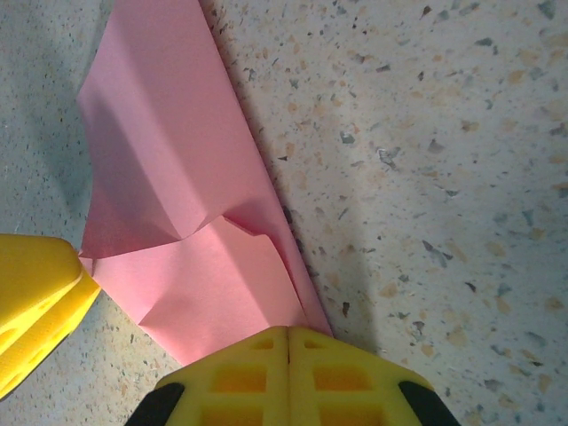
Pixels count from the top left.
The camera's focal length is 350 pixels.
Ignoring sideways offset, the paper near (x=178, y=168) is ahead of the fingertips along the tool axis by 5 cm.
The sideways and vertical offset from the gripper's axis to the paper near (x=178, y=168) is 4 cm to the left and 3 cm up.
